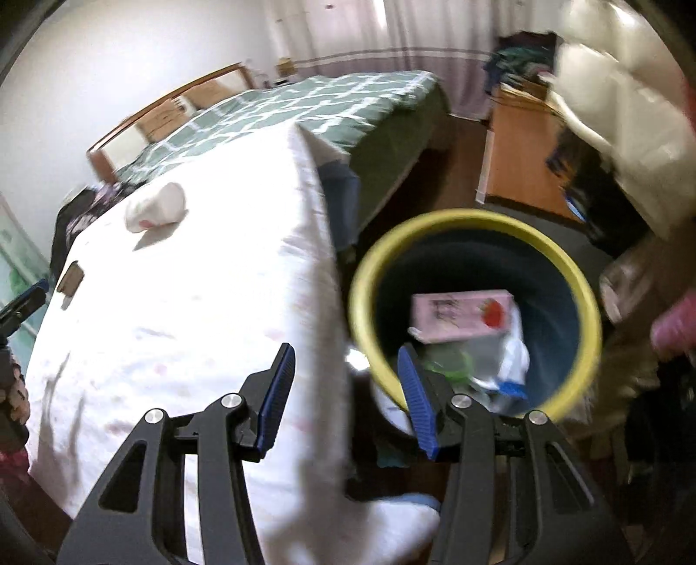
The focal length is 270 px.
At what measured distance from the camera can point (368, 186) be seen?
3.194ft

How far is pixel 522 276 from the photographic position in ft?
0.868

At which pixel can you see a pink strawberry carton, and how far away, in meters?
[461,315], 0.274 meters

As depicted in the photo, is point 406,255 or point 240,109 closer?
point 406,255

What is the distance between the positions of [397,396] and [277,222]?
0.587 ft

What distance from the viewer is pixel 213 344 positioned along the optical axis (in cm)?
16.7

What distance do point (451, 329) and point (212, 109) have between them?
99.66 inches

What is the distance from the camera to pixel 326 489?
0.115 metres

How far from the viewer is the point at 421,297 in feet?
0.916

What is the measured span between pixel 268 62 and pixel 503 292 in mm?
3674

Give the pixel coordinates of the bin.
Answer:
[580,280]

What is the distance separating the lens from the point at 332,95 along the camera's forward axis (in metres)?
1.277

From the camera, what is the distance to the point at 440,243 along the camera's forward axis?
0.944 feet

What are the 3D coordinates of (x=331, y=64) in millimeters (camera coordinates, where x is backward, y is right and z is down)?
(-2280, -157, -2503)

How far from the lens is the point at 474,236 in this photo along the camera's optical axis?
0.911 feet

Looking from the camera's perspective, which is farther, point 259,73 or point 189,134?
point 259,73

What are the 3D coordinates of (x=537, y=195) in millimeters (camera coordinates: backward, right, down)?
(-455, 424, -198)

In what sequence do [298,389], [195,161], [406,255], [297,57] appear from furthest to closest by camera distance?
[297,57] > [195,161] > [406,255] > [298,389]

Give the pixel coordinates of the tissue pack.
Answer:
[157,211]

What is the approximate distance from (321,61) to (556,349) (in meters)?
3.400
